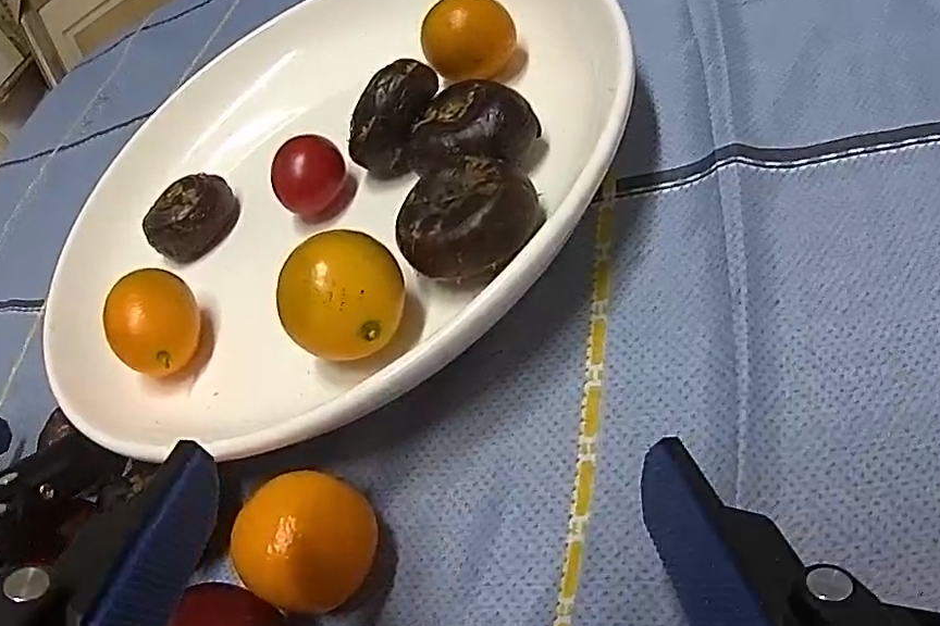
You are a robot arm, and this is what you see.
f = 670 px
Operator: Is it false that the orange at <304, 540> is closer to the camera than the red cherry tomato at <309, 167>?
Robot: no
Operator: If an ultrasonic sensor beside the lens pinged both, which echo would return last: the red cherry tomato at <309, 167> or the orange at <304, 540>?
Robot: the red cherry tomato
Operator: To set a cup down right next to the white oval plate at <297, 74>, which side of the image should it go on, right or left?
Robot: left
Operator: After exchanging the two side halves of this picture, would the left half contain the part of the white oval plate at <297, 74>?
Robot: no
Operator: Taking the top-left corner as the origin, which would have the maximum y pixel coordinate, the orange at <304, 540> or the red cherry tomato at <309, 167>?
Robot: the orange
